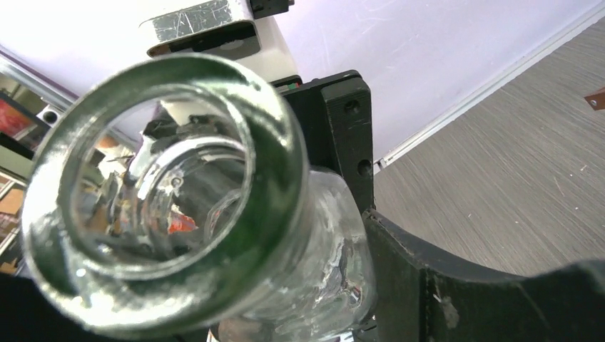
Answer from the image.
<question>For this image, determine the depth of the surface at (x=99, y=130). A rough figure will do.</question>
<answer>7 centimeters</answer>
<question>The surface at (x=419, y=61) closer than the surface at (x=517, y=218)? Reply YES or NO.</question>
<answer>NO</answer>
<question>does the camera sit more than 70 centimeters from the surface at (x=549, y=158)
Reply YES or NO.</question>
<answer>NO</answer>
<question>How far would I have to move to get from the surface at (x=419, y=61) to the surface at (x=517, y=218) in a straight line? A rough figure will do.</question>
<answer>38 centimeters</answer>
<question>Give the depth of the surface at (x=465, y=119) relative to the camera. A rough figure will do.</question>
<answer>64 centimeters</answer>
